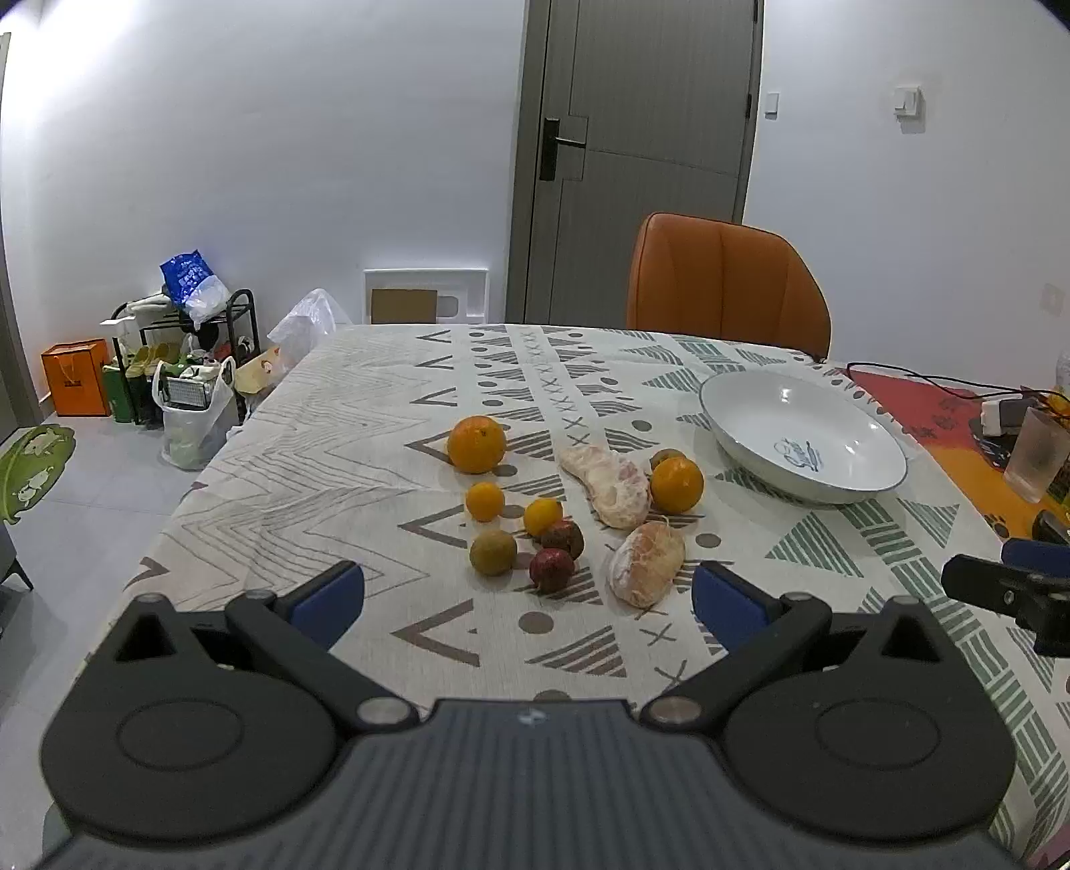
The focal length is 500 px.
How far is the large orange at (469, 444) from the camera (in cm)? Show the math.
True size ≈ 4.2 cm
Opposite edges: (447, 444), (505, 444)
Size in the image = 505 - 447 = 58 px
Depth = focal length · true size / size in the image = 500 · 4.2 / 58 = 36.2 cm
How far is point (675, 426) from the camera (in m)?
0.442
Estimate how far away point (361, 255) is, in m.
1.688
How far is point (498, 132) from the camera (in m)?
1.505
